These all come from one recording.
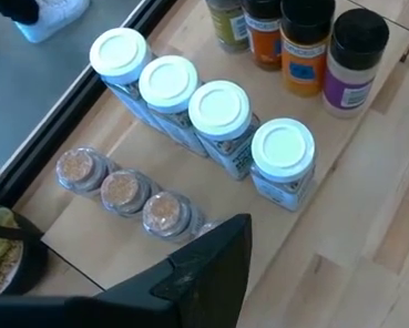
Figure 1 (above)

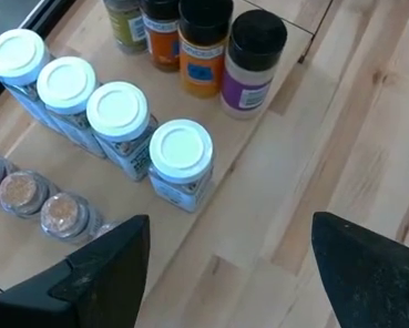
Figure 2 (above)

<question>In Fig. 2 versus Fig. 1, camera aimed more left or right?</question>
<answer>right</answer>
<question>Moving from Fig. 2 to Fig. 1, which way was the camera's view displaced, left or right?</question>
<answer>left</answer>
